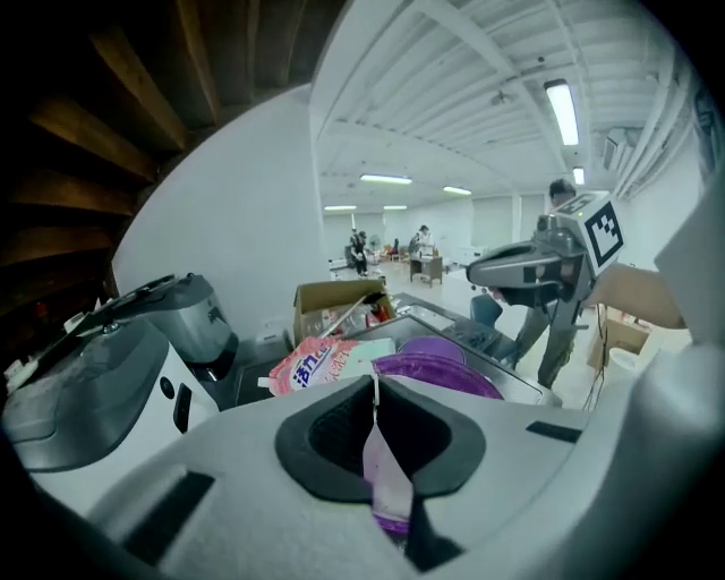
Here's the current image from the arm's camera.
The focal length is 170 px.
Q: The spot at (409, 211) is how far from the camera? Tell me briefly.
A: Measured from the camera, the spot at (409, 211) is 5584 mm away.
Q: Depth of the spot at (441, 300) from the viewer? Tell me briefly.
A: In camera coordinates, the spot at (441, 300) has a depth of 3386 mm.
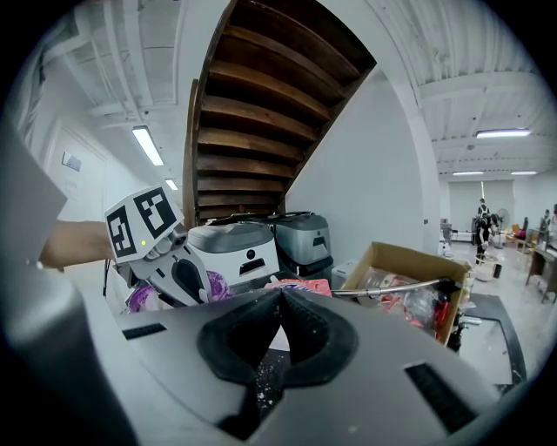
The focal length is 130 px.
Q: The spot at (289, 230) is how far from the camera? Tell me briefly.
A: Measured from the camera, the spot at (289, 230) is 1116 mm away.
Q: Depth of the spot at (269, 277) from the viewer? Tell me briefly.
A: In camera coordinates, the spot at (269, 277) has a depth of 549 mm.
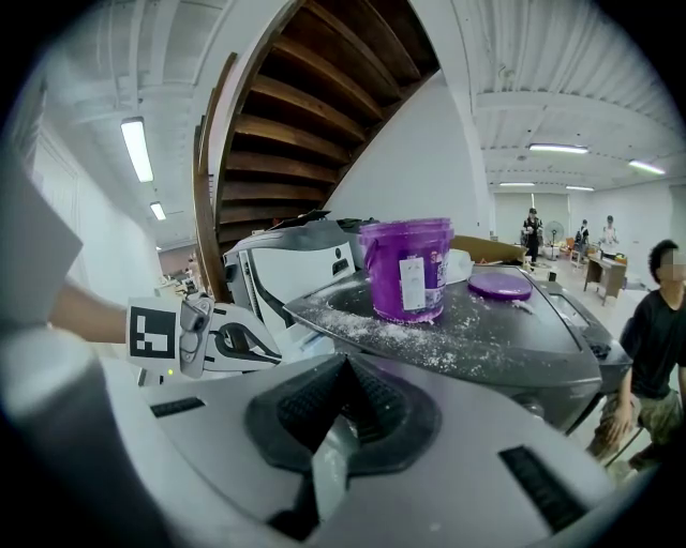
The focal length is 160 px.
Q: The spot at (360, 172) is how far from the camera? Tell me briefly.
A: Measured from the camera, the spot at (360, 172) is 1558 mm away.
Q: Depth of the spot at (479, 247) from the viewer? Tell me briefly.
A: In camera coordinates, the spot at (479, 247) has a depth of 842 mm.
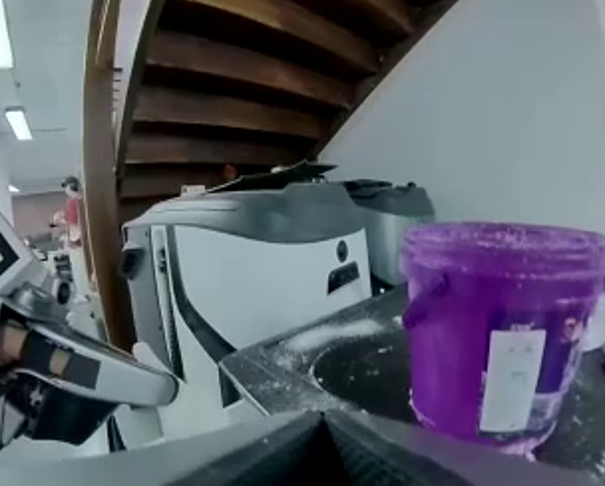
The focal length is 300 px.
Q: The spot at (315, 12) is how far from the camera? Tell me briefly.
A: Measured from the camera, the spot at (315, 12) is 1200 mm away.
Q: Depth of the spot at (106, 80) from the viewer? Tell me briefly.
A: In camera coordinates, the spot at (106, 80) has a depth of 1272 mm.
